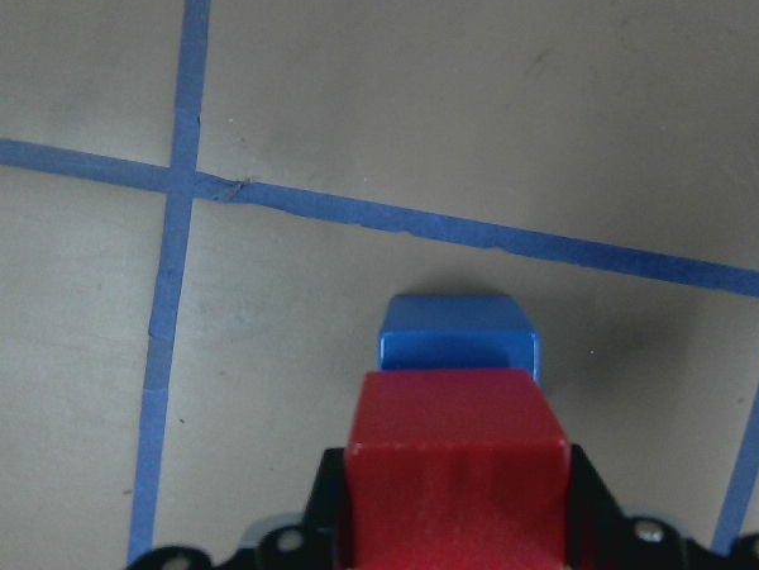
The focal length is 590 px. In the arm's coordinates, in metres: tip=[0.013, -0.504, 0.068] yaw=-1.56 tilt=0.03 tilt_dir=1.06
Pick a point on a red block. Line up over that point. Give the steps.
Red block: at (459, 452)
Where the gripper would land: (450, 478)
Error right in the image: about 0.001 m
Error up in the image: about 0.020 m
Image right, in the arm's axes = (cos(yaw), sin(yaw)) = (cos(-1.56), sin(-1.56)) = (0.011, -1.000)
Image up, in the arm's axes = (-sin(yaw), cos(yaw)) = (1.000, 0.011)
Move = error right * image right + error up * image up = 0.001 * (0.011, -1.000) + 0.020 * (1.000, 0.011) = (0.020, -0.001) m
Target = tip + move = (0.013, -0.504) + (0.020, -0.001) = (0.033, -0.505) m
Distance to move = sqrt(0.020^2 + (-0.001)^2) = 0.02002 m
Already lined up (within 0.02 m)? 0.02002 >= 0.02, so no
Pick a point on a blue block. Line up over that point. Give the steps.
Blue block: at (428, 332)
Where the gripper would land: (450, 478)
Error right in the image: about -0.006 m
Error up in the image: about 0.036 m
Image right, in the arm's axes = (cos(yaw), sin(yaw)) = (cos(-1.56), sin(-1.56)) = (0.011, -1.000)
Image up, in the arm's axes = (-sin(yaw), cos(yaw)) = (1.000, 0.011)
Move = error right * image right + error up * image up = -0.006 * (0.011, -1.000) + 0.036 * (1.000, 0.011) = (0.036, 0.006) m
Target = tip + move = (0.013, -0.504) + (0.036, 0.006) = (0.049, -0.498) m
Distance to move = sqrt(0.036^2 + 0.006^2) = 0.036 m
Already lined up (within 0.02 m)? 0.036 >= 0.02, so no
